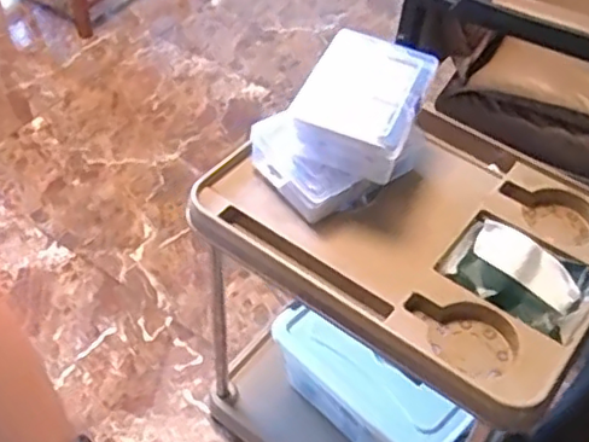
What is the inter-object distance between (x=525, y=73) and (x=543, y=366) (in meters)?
0.399

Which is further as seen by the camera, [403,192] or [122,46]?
[122,46]

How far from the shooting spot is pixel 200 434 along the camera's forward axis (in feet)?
3.612

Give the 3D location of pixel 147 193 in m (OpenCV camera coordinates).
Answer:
(-0.280, -0.052, 1.396)

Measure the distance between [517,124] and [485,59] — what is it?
0.302ft

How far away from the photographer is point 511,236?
74.6cm

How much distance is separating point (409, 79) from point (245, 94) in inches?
34.11

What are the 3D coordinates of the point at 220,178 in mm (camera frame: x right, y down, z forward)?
(-81, -47, 799)

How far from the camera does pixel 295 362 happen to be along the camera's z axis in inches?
39.21

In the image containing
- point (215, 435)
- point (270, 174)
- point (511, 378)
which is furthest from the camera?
point (215, 435)

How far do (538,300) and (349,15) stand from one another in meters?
1.312

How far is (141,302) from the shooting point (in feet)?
4.113

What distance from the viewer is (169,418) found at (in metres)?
1.113

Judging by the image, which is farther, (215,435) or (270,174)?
(215,435)

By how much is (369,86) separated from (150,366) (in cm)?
63.9

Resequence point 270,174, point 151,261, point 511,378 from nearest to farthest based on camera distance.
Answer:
point 511,378 < point 270,174 < point 151,261

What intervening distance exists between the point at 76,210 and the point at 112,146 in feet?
0.525

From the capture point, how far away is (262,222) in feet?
2.518

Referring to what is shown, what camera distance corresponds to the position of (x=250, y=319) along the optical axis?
48.40 inches

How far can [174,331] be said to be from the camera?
1.213m

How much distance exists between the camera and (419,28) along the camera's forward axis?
90.3 centimetres

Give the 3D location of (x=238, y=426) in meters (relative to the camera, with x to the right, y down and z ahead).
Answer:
(-0.081, 0.297, 1.049)

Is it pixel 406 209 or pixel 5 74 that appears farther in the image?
pixel 5 74
